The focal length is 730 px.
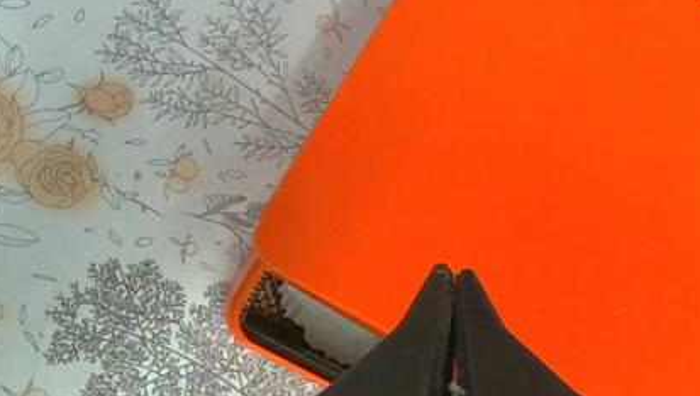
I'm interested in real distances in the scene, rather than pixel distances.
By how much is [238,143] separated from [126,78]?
0.056m

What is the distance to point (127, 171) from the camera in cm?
34.4

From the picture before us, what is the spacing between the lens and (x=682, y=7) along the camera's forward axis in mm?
291

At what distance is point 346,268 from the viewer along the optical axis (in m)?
0.267

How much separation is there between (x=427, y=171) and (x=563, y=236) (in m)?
0.058

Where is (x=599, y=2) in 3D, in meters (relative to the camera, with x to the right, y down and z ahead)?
(0.104, -0.082, 0.290)

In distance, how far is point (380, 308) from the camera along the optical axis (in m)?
0.265

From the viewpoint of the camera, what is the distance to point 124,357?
0.339m

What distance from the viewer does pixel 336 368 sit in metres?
0.327

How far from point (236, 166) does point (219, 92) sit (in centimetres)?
3.6

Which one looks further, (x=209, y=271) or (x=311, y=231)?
(x=209, y=271)

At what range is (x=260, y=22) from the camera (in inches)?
14.17

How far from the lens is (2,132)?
335 mm

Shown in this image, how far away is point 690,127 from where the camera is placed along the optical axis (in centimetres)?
28.1

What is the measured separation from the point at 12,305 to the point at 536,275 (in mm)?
219

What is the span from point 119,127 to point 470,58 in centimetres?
16.2

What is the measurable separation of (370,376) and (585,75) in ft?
0.741

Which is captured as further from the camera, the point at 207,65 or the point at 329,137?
the point at 207,65

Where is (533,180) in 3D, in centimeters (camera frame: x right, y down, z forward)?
(7.1, -0.7, 27.6)

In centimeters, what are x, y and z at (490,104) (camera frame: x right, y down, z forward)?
(5.5, -3.7, 28.1)

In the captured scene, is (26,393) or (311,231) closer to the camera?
(311,231)
